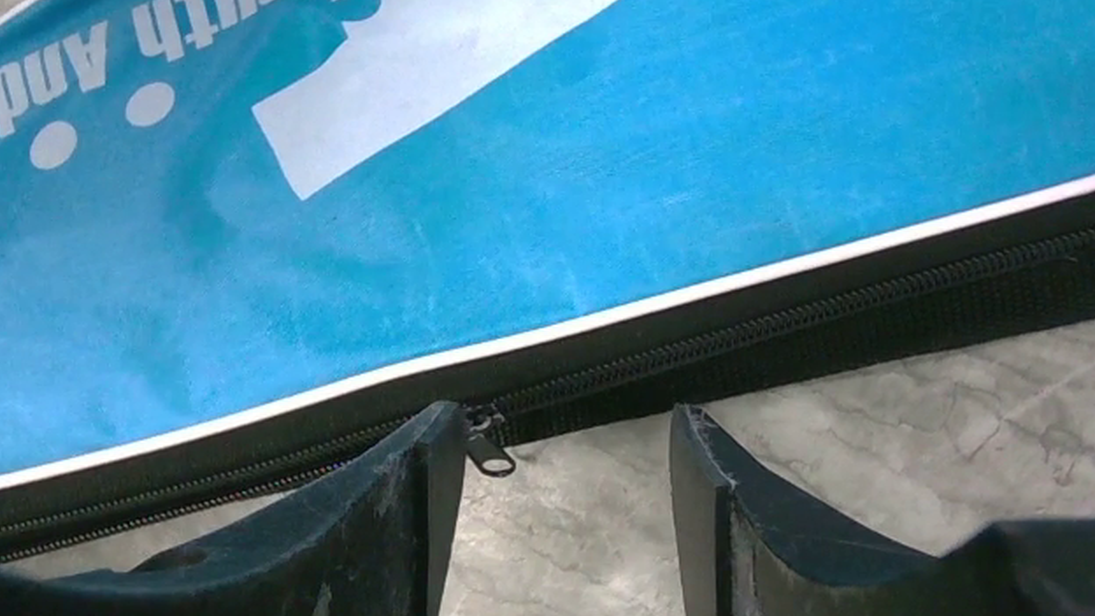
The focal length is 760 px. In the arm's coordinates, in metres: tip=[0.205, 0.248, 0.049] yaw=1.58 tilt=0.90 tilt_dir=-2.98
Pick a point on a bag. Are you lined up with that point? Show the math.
Bag: pixel (569, 169)
Going straight down, the gripper lands at: (603, 405)
Offset right in the picture ≈ -0.002 m
Offset up in the picture ≈ 0.053 m
Picture right, in the arm's axes = (cos(yaw), sin(yaw)) = (cos(1.58), sin(1.58)) = (-0.009, 1.000)
Picture up, in the arm's axes = (-sin(yaw), cos(yaw)) = (-1.000, -0.009)
Move = offset right × picture right + offset up × picture up = -0.002 × (-0.009, 1.000) + 0.053 × (-1.000, -0.009) = (-0.053, -0.002) m
Target = tip + move = (0.205, 0.248) + (-0.053, -0.002) = (0.152, 0.246) m
Distance to move = √((-0.053)² + (-0.002)²) = 0.053 m
Lined up (within 0.02 m)? 0.053 ≥ 0.02, so no
